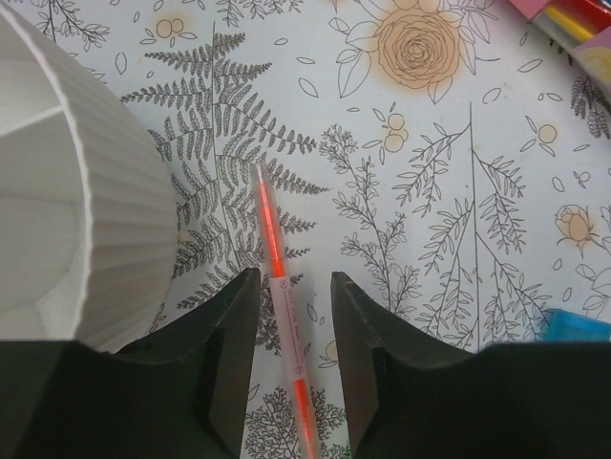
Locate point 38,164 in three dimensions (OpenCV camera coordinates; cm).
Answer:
(-7.5, -2.0, 10.7)

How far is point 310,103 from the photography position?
18.2 centimetres

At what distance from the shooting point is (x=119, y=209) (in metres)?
0.099

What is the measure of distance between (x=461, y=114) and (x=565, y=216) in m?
0.072

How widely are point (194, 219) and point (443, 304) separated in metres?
0.128

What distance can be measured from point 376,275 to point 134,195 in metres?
0.117

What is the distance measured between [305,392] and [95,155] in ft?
0.457

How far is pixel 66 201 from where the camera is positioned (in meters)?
0.139

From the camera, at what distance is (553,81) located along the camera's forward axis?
18.4 centimetres

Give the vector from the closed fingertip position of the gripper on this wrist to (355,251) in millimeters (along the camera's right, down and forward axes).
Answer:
(29, -9, 33)

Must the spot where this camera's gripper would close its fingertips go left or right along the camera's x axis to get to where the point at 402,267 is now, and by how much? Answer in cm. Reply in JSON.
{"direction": "right", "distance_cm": 5.2}

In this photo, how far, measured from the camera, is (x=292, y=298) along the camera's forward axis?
0.180 m

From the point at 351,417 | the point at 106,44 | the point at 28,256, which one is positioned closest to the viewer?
the point at 351,417

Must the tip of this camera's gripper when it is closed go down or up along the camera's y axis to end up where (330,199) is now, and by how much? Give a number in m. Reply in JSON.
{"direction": "up", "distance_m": 0.034}

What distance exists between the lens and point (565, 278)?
18.3 centimetres

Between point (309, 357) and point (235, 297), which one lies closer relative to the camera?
point (235, 297)

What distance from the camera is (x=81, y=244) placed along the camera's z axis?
0.155m

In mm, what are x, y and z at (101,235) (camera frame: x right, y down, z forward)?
(-48, 1, 90)

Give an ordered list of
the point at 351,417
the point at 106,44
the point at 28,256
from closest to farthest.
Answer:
1. the point at 351,417
2. the point at 28,256
3. the point at 106,44

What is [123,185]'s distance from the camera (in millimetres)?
104

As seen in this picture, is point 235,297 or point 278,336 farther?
point 278,336

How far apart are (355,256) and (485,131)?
0.089 m

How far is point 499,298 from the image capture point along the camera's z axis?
183 millimetres

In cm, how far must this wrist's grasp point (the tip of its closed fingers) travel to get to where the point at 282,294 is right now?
3.0

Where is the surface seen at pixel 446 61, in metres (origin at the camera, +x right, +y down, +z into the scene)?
(0.073, -0.084, 0.183)

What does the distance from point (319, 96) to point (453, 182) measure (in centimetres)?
7.8

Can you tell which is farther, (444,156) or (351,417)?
(444,156)
